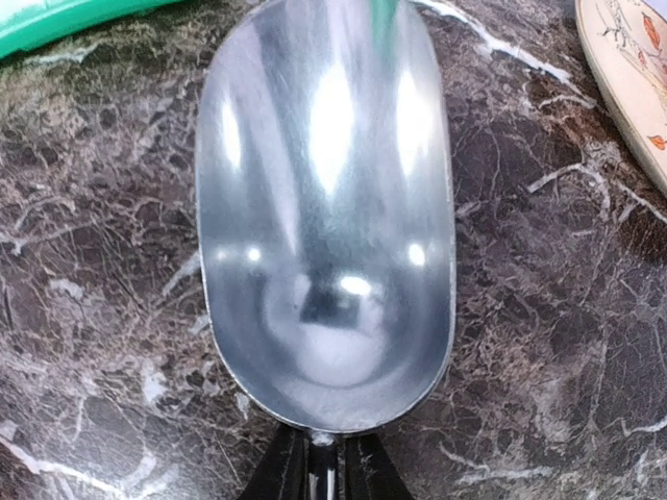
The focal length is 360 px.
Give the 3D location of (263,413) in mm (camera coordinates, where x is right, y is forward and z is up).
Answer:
(-19, 105, -52)

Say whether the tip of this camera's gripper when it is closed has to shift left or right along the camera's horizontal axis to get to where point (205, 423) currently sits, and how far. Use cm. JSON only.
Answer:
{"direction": "left", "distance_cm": 3.8}

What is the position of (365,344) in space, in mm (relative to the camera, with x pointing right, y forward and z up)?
(12, 99, -27)

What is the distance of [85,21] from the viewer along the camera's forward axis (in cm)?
10.3

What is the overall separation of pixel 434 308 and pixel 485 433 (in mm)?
58

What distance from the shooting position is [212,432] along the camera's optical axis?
0.102 m

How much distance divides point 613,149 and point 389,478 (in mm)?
192

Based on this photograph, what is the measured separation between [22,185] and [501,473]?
222mm

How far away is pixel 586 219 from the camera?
13.2 cm

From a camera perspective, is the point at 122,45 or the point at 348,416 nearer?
the point at 348,416

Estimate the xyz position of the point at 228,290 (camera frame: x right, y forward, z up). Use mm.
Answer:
(-28, 103, -12)

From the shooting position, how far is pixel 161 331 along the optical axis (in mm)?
106

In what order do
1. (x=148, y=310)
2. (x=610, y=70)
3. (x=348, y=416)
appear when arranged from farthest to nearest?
(x=610, y=70)
(x=148, y=310)
(x=348, y=416)

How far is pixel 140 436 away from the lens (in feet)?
0.322

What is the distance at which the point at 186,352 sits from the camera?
4.16 inches

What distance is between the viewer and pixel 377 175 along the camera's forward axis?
0.101 meters

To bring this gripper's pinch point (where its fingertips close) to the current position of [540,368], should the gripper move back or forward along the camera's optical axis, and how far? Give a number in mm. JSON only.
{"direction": "forward", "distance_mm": 23}

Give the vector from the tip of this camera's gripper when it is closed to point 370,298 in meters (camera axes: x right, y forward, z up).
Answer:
(0.013, 0.009, 0.038)

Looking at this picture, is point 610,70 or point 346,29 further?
point 610,70

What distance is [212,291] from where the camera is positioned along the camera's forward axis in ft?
0.350

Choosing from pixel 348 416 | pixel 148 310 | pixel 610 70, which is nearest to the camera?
pixel 348 416

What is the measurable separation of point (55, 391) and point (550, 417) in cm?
19.0

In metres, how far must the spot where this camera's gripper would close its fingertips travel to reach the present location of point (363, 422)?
0.016

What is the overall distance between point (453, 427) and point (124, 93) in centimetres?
17.9

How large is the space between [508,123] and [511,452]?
0.447 feet

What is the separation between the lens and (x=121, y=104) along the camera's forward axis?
0.119 m
